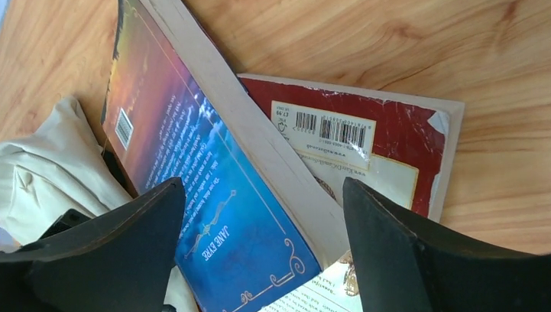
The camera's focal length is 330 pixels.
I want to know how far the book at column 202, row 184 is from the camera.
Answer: 19.9 centimeters.
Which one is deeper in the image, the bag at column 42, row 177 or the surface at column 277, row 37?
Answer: I'd go with the bag at column 42, row 177.
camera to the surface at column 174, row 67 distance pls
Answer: Roughly 18.6 centimeters.
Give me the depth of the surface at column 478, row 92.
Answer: It's roughly 14.0 centimeters from the lens.
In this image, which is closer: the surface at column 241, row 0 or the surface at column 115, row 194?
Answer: The surface at column 241, row 0 is in front.
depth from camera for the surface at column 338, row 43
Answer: Close to 17.0 centimeters.
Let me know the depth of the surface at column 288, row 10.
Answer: It's roughly 18.1 centimeters from the lens.
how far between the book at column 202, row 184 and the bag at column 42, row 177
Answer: It's about 24.0 centimeters.
